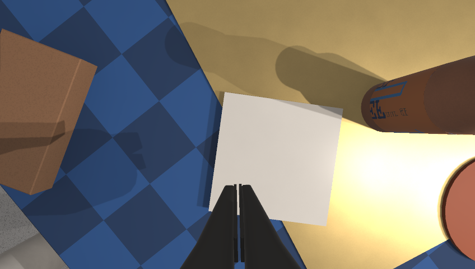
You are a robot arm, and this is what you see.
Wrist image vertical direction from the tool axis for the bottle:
Up
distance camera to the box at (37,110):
209 mm
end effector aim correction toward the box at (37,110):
Left: 148 mm, then up: 10 mm
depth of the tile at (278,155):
232 mm
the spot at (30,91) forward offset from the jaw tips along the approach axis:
99 mm
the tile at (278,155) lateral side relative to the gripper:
Right
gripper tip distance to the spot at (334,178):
140 mm
